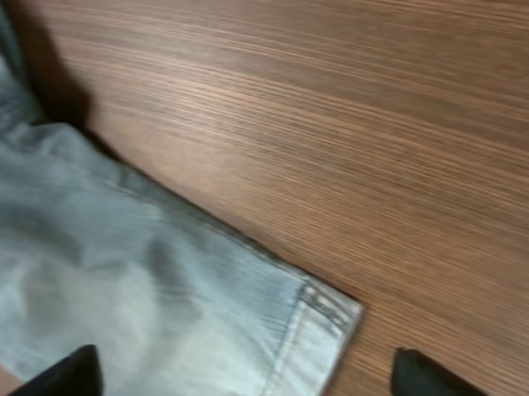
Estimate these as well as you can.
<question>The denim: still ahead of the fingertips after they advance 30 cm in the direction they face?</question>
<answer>No.</answer>
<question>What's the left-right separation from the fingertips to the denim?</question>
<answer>19.0 cm left.</answer>
